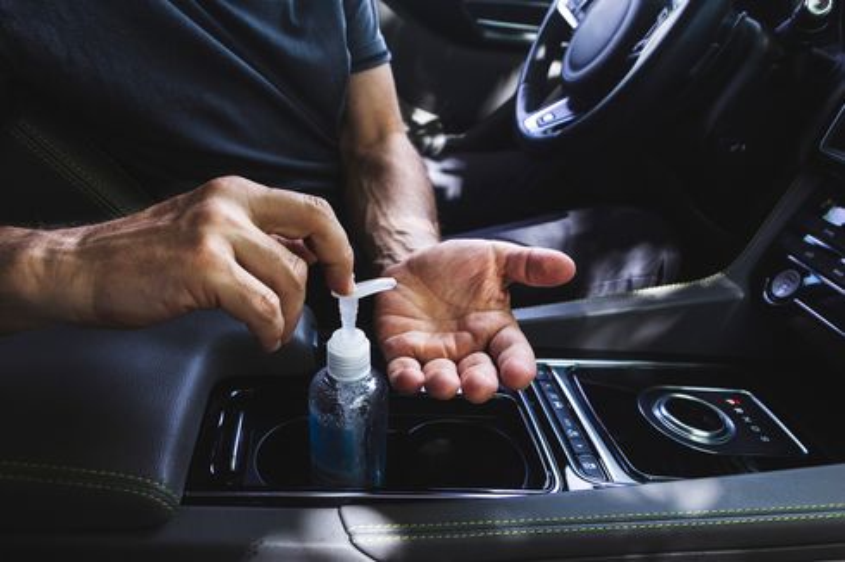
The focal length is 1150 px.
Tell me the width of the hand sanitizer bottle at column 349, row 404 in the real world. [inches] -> ~1.9 inches
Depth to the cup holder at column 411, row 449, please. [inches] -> ~31.1 inches
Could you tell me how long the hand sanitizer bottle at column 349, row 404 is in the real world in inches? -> ~5.1 inches
